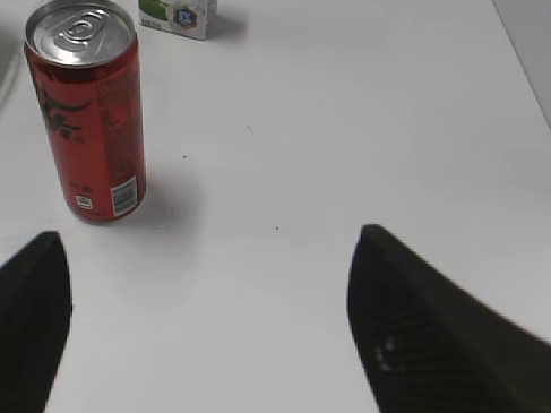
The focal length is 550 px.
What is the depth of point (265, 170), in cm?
40.4
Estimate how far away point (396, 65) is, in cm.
48.3
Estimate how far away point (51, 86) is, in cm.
26.9
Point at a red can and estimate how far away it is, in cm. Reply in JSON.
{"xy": [83, 56], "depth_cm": 26.4}
